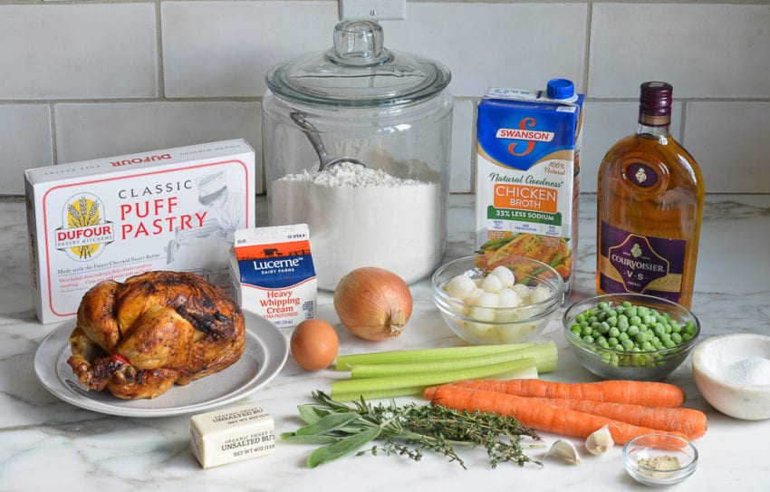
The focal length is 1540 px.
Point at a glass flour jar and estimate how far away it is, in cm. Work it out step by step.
Position in the image: (371, 149)
Opposite edges: (339, 24), (379, 265)
Apparent size = √((379 - 339)² + (265 - 24)²) = 244 px
Actual size ≈ 24.5 cm
Depth = focal length · actual size / apparent size = 1540 · 24.5 / 244 = 154.6 cm
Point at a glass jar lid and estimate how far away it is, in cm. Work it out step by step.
Position in the image: (358, 72)
Opposite edges: (265, 75), (448, 72)
Apparent size = √((448 - 265)² + (75 - 72)²) = 183 px
Actual size ≈ 18.3 cm
Depth = focal length · actual size / apparent size = 1540 · 18.3 / 183 = 154.0 cm
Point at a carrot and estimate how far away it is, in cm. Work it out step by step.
Position in the image: (536, 413)
Opposite edges: (426, 391), (685, 437)
Apparent size = √((685 - 426)² + (437 - 391)²) = 263 px
Actual size ≈ 22.8 cm
Depth = focal length · actual size / apparent size = 1540 · 22.8 / 263 = 133.5 cm
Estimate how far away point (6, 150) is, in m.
1.727
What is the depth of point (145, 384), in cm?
132.8
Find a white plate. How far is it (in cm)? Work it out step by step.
Position in the image: (178, 398)
Opposite edges: (40, 381), (283, 365)
Apparent size = √((283 - 40)² + (381 - 365)²) = 244 px
Actual size ≈ 21.8 cm
Depth = focal length · actual size / apparent size = 1540 · 21.8 / 244 = 137.6 cm
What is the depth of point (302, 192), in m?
1.538
